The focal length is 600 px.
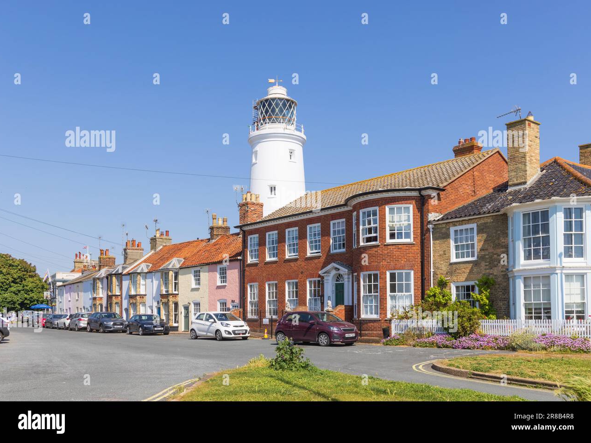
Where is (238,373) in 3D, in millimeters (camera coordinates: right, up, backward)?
(-1263, -3364, -13157)

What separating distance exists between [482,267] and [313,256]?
11.2 m

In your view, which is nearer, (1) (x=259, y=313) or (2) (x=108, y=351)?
(2) (x=108, y=351)

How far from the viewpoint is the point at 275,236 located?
3859 cm

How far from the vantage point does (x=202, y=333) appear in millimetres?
33473

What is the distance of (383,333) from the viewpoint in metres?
28.4

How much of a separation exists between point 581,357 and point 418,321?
889cm

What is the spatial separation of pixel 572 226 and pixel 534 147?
5099 mm

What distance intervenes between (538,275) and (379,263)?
7.93 metres

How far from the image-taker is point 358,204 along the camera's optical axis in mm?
31185

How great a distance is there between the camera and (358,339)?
95.1 feet

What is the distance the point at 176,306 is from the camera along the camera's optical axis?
4885 cm

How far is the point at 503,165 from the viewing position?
32616mm

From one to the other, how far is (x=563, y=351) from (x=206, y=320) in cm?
1918

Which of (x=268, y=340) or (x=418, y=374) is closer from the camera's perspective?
(x=418, y=374)

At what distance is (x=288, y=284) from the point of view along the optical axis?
1458 inches

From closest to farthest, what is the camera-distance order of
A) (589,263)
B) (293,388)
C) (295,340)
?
1. (293,388)
2. (589,263)
3. (295,340)

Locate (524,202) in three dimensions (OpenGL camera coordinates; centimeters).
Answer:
(932, 75, -2424)

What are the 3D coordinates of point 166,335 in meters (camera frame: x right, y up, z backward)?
(-8.67, -7.66, -39.91)

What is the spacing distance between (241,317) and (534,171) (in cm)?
2149

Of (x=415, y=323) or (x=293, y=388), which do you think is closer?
(x=293, y=388)

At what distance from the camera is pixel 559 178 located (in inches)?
991

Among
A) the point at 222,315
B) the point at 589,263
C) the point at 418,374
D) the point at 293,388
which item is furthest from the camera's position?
the point at 222,315
